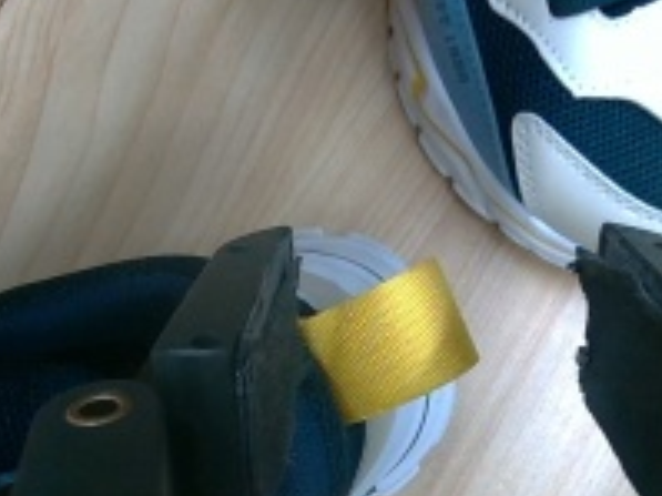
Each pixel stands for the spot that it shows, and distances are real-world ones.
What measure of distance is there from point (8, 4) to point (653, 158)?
0.20 meters

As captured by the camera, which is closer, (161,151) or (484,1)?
(484,1)

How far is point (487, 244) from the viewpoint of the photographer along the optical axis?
0.22 meters

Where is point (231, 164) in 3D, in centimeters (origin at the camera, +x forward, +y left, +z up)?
(22.7, 3.0, 2.5)

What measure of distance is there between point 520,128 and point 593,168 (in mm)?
21

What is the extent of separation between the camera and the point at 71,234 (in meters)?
0.23

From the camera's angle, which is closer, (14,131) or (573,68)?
(573,68)

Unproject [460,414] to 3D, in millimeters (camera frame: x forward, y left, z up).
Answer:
(213, -39, -50)

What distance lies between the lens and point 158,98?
230mm

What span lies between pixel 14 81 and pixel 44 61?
0.01 metres

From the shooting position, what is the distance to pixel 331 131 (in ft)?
0.75

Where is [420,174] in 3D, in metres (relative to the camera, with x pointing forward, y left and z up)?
(0.225, -0.028, 0.022)

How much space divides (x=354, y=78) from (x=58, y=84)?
0.09 metres

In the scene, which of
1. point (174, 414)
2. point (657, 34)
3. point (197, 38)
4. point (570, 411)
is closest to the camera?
point (174, 414)

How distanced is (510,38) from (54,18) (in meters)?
0.14

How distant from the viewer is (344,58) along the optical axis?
0.23 metres

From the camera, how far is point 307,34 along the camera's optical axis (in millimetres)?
232

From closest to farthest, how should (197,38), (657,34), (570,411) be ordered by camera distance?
(657,34)
(570,411)
(197,38)

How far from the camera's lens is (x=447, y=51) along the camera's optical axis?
0.19 meters

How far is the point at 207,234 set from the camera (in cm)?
22.4

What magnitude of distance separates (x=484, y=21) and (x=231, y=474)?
5.40 inches

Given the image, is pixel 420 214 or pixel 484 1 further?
pixel 420 214

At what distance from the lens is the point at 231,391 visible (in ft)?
0.26
